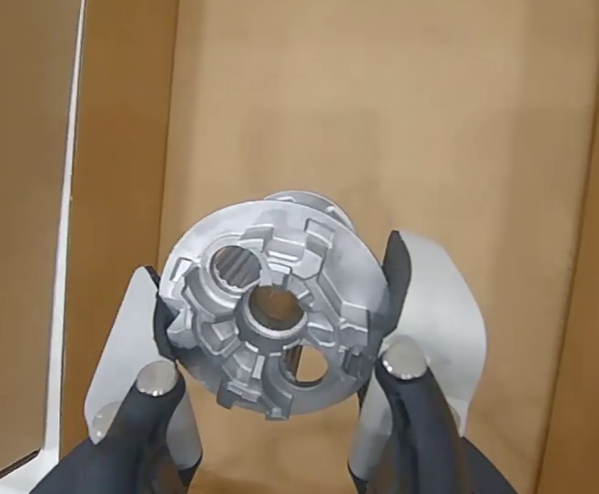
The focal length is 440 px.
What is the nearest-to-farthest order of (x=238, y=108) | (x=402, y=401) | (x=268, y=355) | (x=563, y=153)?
1. (x=402, y=401)
2. (x=268, y=355)
3. (x=563, y=153)
4. (x=238, y=108)

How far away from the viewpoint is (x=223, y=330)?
0.108 metres

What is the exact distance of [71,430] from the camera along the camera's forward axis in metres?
0.190

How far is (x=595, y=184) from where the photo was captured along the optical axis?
0.568 feet

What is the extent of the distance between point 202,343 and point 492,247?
14.0cm

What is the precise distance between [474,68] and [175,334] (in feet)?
0.556

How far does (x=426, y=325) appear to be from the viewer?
0.313ft

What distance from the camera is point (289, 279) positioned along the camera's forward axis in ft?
0.340

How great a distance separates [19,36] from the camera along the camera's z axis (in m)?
0.199

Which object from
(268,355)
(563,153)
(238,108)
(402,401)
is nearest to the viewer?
(402,401)

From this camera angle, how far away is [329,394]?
4.34 inches

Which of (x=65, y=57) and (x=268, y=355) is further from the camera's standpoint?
(x=65, y=57)

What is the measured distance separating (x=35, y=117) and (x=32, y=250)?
6.7 cm

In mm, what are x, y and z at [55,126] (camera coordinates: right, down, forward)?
(-128, -61, 226)

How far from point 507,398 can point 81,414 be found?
18.7 cm

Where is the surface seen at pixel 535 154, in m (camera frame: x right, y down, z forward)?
(0.100, -0.038, 0.188)

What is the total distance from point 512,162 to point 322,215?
0.410 ft

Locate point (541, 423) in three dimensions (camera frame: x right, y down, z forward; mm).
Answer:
(103, 77, 190)

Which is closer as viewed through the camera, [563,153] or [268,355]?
[268,355]

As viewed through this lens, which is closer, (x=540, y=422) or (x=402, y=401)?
(x=402, y=401)

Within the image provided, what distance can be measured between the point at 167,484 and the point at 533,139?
0.186m

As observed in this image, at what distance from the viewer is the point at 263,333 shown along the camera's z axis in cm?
10.8

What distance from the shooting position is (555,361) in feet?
0.615
